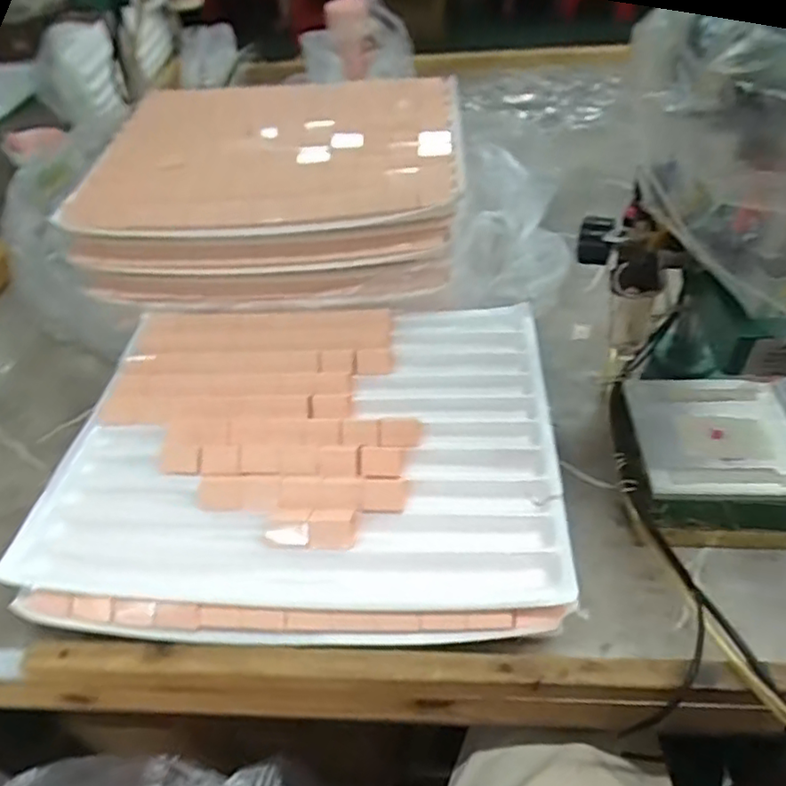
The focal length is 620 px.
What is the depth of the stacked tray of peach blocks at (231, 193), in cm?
67.4
